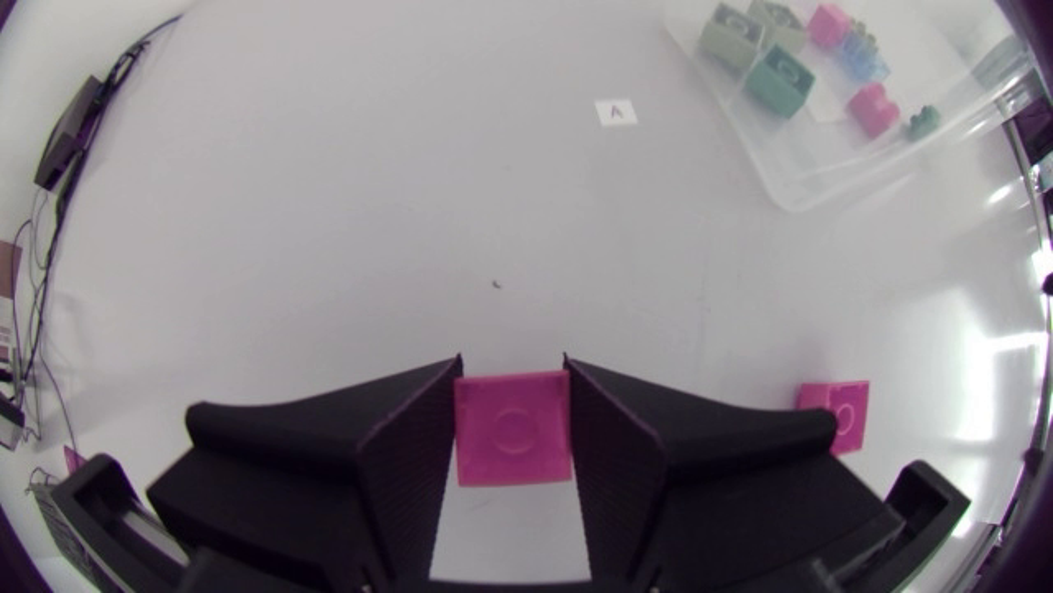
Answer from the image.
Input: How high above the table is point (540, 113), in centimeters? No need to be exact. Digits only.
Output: 0
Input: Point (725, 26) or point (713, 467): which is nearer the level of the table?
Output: point (725, 26)
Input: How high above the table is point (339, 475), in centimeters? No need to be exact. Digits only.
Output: 10
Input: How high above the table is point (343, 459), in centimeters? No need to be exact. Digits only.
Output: 10
